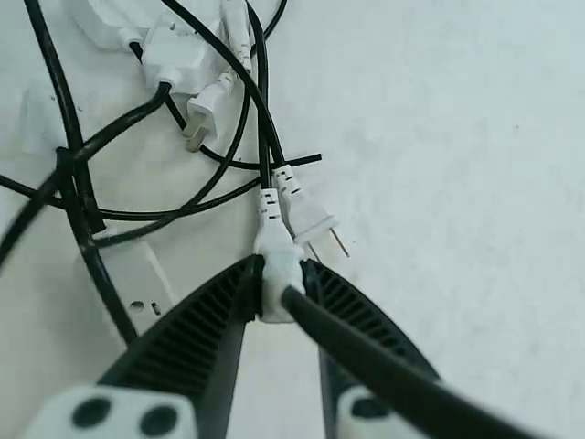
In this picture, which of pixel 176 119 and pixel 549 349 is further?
pixel 176 119

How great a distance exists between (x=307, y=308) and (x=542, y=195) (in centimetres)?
17.2

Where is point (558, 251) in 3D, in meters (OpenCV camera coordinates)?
(0.127, 0.016, 0.204)

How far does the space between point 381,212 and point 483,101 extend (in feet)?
0.289

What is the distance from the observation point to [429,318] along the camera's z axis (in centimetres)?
19.5

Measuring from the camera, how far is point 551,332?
0.193 m

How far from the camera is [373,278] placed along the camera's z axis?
0.655ft

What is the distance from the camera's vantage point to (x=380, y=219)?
0.208 meters

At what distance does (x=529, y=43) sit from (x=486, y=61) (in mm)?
30

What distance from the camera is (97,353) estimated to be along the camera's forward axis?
0.189 metres

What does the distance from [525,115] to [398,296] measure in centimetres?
12.3

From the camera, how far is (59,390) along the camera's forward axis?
0.185 metres

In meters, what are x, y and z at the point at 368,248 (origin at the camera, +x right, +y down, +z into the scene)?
(0.033, 0.014, 0.204)

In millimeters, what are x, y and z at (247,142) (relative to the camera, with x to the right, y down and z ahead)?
(-29, -41, 218)

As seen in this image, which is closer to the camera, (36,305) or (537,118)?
(36,305)

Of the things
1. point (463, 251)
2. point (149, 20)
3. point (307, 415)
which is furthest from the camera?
point (149, 20)

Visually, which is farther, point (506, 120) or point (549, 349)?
point (506, 120)

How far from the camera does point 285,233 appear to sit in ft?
0.660

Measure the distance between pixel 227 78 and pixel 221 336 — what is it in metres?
0.161

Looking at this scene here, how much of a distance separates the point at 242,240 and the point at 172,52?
0.350ft

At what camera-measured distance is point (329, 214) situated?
20.4cm

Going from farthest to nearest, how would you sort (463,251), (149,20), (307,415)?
(149,20), (463,251), (307,415)

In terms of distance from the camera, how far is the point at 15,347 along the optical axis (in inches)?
7.48
